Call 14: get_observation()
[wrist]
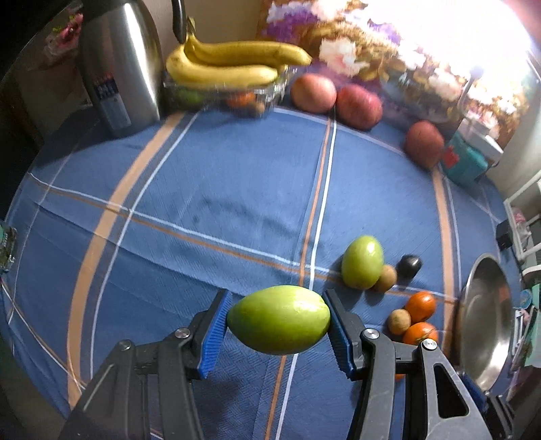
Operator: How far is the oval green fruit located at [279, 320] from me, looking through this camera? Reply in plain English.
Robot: The camera is 8.4 cm from the oval green fruit located at [279, 320].
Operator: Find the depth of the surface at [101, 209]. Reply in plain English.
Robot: Approximately 18.4 cm.
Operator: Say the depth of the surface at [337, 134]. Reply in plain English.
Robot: The depth is 26.8 cm.
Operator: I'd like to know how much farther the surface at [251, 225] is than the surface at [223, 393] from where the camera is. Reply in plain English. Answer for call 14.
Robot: About 6.2 cm.
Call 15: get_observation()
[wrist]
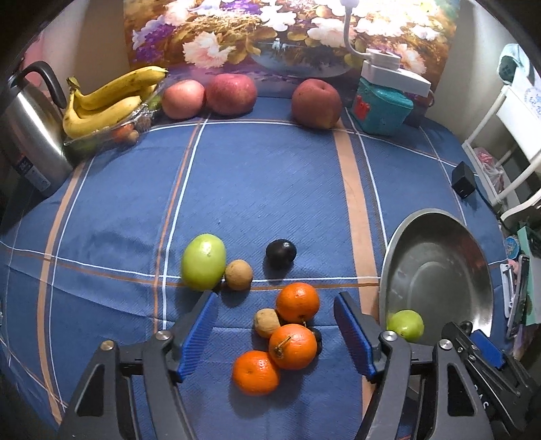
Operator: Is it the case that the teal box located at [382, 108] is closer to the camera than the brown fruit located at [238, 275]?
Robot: Nope.
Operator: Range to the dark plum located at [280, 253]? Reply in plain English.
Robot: Somewhere near 18.1 cm.
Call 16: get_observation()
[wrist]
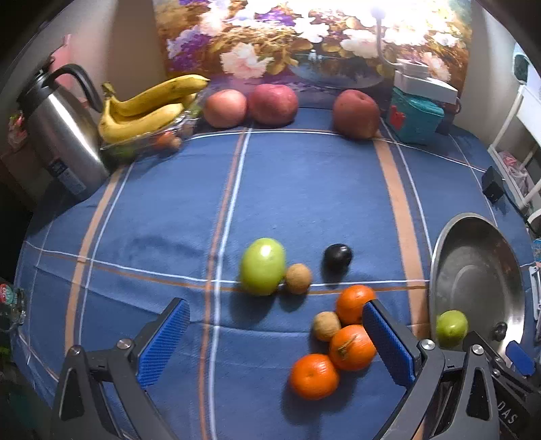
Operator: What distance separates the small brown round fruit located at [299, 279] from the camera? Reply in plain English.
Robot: Roughly 17.0 cm.
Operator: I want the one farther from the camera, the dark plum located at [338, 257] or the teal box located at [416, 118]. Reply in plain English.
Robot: Probably the teal box.
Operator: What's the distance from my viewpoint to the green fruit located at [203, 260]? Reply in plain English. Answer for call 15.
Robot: The depth is 15.8 cm.
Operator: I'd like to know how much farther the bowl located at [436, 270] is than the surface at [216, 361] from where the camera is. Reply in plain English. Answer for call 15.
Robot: 5.0 cm more distance.
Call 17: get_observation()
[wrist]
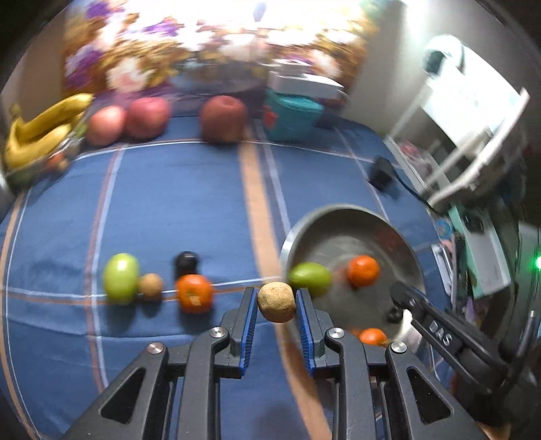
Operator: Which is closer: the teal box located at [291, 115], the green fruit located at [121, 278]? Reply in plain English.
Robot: The green fruit is nearer the lens.
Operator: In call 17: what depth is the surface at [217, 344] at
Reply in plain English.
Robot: The surface at [217, 344] sits about 7.2 cm away.
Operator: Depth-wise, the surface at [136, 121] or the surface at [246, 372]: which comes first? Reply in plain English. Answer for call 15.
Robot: The surface at [246, 372], by the look of it.
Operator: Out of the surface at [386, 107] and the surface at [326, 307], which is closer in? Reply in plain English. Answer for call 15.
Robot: Should be the surface at [326, 307].
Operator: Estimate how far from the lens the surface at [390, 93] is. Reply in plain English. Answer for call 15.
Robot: Depth: 21.7 cm.
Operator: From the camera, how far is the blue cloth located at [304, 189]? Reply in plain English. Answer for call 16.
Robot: Approximately 23.3 cm.
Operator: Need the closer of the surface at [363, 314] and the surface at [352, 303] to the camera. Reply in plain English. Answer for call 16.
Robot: It's the surface at [363, 314].
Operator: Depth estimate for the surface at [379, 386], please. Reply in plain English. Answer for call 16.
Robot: The camera is 13.7 cm from the surface at [379, 386].
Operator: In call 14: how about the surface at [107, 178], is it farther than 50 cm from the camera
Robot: Nope.
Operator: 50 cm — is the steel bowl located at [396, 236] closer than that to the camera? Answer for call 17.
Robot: Yep.
